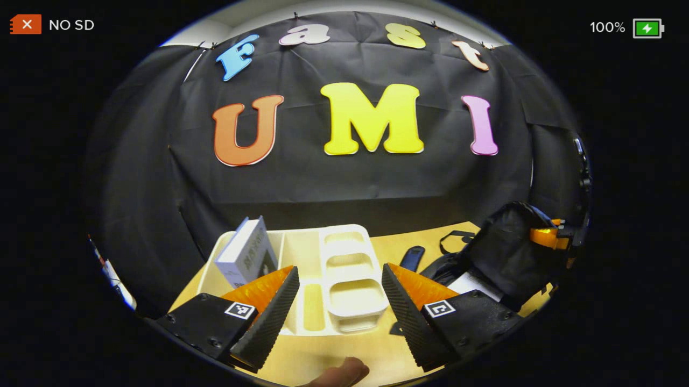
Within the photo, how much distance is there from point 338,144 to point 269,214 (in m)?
0.397

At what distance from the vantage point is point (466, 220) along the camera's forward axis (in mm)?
709

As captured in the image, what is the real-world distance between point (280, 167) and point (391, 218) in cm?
47.6

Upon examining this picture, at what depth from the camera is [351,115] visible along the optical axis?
1.834 feet

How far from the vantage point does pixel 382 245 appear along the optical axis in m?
0.614

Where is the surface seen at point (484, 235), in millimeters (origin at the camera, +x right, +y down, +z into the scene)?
(347, 109, 305)

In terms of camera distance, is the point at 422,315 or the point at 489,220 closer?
the point at 422,315

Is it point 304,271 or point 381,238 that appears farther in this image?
point 381,238

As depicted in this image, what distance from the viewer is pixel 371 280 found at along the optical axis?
10.46 inches

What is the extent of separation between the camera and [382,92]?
533 millimetres

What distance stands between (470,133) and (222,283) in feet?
3.337

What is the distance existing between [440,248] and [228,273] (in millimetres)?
673

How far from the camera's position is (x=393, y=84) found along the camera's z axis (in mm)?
521

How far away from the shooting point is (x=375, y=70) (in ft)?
1.660

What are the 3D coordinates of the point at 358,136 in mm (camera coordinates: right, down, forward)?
(56, -244, 585)

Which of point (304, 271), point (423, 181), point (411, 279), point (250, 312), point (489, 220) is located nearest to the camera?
point (250, 312)

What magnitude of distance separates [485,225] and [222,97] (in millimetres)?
1051

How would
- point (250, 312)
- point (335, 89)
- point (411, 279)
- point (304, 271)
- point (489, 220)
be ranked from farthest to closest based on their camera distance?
1. point (335, 89)
2. point (304, 271)
3. point (489, 220)
4. point (411, 279)
5. point (250, 312)

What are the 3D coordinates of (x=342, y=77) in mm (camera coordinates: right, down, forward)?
(-4, -519, 513)

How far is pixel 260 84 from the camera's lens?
1.639 ft

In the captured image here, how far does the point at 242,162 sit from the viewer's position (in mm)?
567

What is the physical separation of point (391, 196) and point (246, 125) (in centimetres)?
64.4

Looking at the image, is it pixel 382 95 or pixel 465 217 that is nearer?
pixel 382 95
